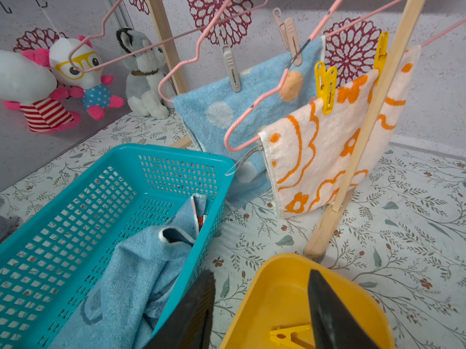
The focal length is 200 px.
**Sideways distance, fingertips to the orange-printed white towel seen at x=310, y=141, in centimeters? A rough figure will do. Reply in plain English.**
The side-to-side move that centers the gripper on the orange-printed white towel seen at x=310, y=141 is 6 centimeters right.

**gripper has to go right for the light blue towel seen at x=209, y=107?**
nope

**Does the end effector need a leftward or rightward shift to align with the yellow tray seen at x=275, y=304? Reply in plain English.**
Relative to the end effector, the yellow tray seen at x=275, y=304 falls on the right.

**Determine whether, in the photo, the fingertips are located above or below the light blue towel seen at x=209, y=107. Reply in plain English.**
The fingertips appear below the light blue towel seen at x=209, y=107 in the photo.

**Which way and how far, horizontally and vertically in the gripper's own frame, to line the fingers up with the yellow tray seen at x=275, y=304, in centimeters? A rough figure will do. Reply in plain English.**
Aligning the claw with the yellow tray seen at x=275, y=304 in gripper coordinates takes 2 centimeters right and 20 centimeters down.

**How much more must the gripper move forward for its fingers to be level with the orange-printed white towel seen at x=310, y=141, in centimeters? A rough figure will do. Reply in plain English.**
To be level with the orange-printed white towel seen at x=310, y=141, the gripper must still advance 18 centimeters.

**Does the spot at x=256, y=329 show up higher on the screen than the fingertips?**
Nope.

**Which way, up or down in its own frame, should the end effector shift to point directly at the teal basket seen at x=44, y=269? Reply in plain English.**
For pointing at the teal basket seen at x=44, y=269, the required vertical shift in the gripper's own frame is down.

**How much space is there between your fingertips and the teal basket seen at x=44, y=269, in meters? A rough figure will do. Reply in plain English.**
Measured at the fingertips, my distance to the teal basket seen at x=44, y=269 is 0.38 meters.

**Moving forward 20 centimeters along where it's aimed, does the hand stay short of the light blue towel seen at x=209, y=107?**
yep

